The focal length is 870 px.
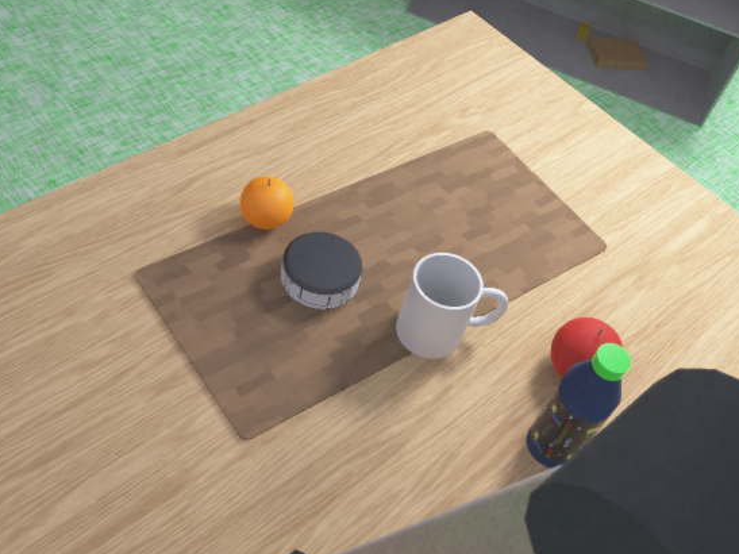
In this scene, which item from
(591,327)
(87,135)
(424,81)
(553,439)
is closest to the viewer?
(553,439)

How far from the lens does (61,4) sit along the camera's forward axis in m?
2.19

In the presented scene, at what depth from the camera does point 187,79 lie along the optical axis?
210.0 centimetres

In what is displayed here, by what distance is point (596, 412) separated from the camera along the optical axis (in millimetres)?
766

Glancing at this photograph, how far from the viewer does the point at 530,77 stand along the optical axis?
123.5 cm

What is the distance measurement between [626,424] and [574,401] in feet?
1.77

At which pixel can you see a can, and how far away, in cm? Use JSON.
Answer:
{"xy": [320, 270], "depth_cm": 90.5}

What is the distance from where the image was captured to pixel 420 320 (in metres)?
0.86

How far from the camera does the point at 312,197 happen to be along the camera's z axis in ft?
3.34

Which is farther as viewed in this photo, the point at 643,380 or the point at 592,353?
the point at 643,380

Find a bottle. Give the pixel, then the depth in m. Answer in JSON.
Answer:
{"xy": [578, 406], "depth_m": 0.768}

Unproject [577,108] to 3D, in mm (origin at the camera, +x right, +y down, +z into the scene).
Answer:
(290, -235, 1210)

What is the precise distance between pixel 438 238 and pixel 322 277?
0.18m

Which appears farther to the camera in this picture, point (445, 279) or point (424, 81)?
point (424, 81)

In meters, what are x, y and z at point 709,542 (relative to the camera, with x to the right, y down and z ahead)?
(0.083, 0.065, 0.214)

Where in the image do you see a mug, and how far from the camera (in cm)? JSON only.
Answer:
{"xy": [449, 288], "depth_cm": 91.5}

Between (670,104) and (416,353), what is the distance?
173.5 cm

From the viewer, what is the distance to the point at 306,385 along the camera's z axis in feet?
2.81

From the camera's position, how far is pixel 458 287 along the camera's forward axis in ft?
2.97

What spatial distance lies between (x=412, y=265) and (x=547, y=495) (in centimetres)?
74.5
